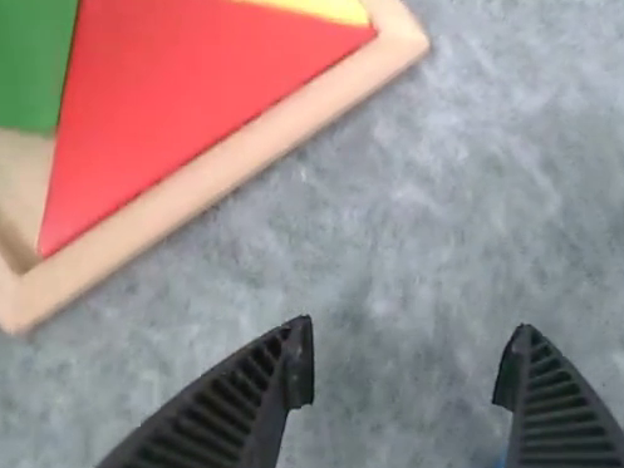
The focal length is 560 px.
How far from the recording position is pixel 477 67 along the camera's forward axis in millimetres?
153

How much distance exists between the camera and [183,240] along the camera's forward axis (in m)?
0.143

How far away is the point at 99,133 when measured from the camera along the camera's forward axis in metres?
0.133

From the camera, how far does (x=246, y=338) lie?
14.2cm

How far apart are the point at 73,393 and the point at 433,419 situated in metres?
0.089

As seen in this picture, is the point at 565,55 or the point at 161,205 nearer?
the point at 161,205

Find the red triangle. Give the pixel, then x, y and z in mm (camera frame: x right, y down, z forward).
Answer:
(180, 95), at (-31, -32, 136)

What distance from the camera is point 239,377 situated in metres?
0.106

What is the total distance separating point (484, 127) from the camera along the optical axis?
15.2cm

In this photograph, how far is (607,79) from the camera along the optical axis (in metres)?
0.157

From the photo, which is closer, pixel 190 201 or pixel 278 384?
pixel 278 384

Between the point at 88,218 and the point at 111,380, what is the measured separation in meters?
0.039

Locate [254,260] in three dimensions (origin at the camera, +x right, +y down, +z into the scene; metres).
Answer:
(-0.015, 0.007, 0.144)

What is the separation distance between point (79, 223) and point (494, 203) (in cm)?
10.3

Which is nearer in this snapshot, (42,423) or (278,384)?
(278,384)

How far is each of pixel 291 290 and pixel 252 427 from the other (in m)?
0.053

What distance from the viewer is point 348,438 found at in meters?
0.143

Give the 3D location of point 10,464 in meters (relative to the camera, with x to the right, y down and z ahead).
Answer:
(-0.069, 0.054, 0.135)
